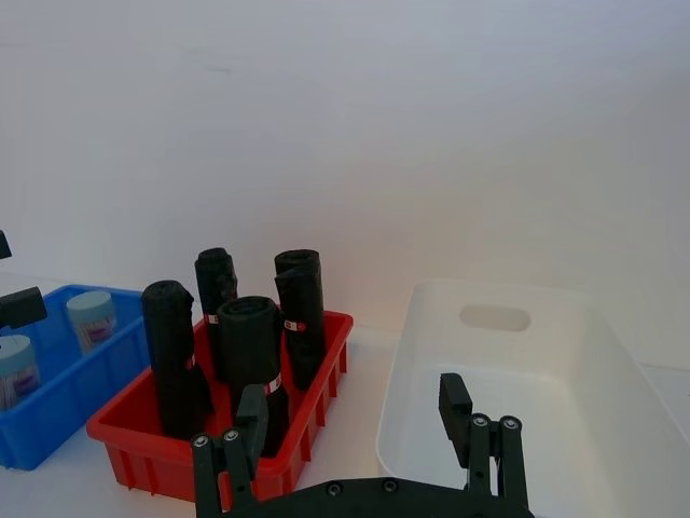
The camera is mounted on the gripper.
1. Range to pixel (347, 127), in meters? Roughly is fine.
0.53 meters.
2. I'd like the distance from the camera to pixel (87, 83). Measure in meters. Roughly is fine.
0.61 meters.
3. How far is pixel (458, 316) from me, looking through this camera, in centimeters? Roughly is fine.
51 centimeters.
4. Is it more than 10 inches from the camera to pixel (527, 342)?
Yes.
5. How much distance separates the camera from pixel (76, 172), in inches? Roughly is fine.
26 inches.
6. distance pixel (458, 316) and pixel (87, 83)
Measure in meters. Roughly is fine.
0.61 meters.
